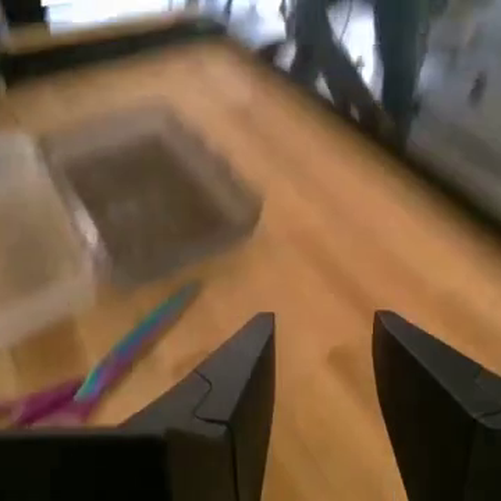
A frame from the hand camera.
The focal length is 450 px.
**Question:** So is the scissors at (36, 404) left of the fingers, or right of them?
**Answer:** Left

**Question:** Determine the vertical component, in the gripper camera image, of the scissors at (36, 404)'s offset from the gripper's pointing line. A rough figure will do.
**Answer:** 123 millimeters down

**Question:** Report the distance the scissors at (36, 404) lies ahead of the fingertips along the gripper's heading. A rough figure will do.
**Answer:** Around 122 millimeters

